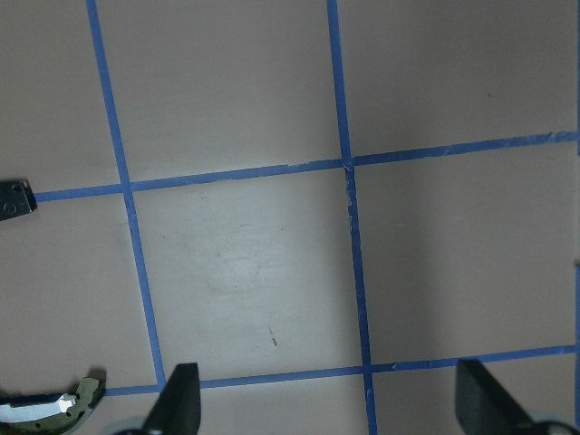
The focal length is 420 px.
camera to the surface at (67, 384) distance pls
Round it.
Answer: 50 centimeters
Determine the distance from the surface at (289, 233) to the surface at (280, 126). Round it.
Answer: 11 centimeters
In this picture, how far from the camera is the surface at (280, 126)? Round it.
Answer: 44 centimeters
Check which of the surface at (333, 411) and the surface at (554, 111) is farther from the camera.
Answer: the surface at (333, 411)
